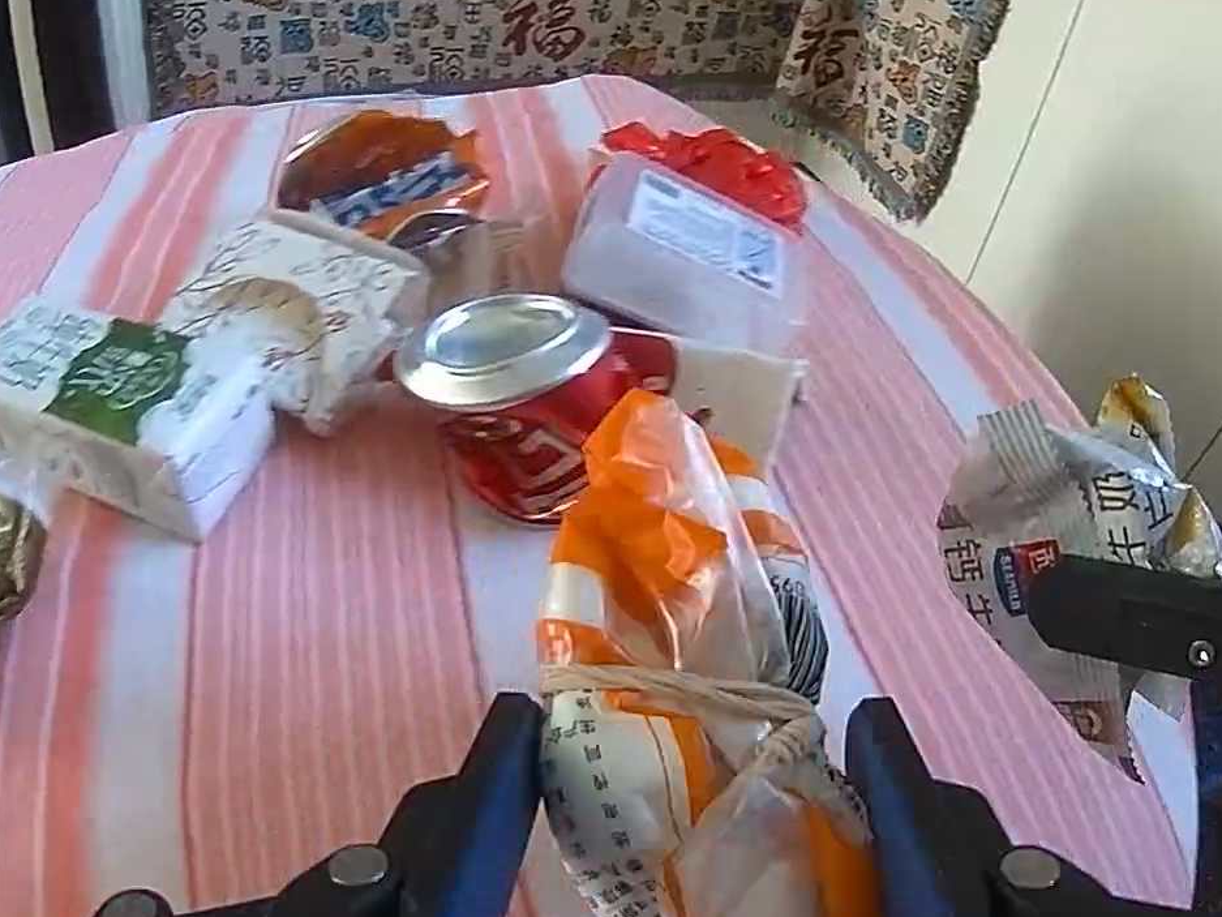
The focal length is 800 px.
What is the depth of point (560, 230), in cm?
31.1
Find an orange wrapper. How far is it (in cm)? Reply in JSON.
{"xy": [708, 830], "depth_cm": 9.1}
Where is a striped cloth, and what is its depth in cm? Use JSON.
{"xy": [194, 724], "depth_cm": 16.5}
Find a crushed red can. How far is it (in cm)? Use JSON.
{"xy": [521, 377], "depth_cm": 20.5}
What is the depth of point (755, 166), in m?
0.333
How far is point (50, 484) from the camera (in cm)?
19.5
